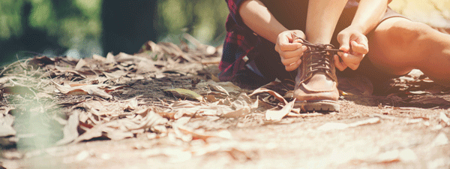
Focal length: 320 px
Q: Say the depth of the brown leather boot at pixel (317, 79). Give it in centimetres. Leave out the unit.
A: 72.6
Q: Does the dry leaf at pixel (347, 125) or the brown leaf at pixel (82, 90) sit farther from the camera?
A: brown leaf
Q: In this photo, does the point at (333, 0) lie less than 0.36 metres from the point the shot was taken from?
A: No
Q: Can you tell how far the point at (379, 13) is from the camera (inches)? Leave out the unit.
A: 32.0
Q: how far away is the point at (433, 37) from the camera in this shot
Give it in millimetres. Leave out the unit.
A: 738
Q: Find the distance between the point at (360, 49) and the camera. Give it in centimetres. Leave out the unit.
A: 68.5
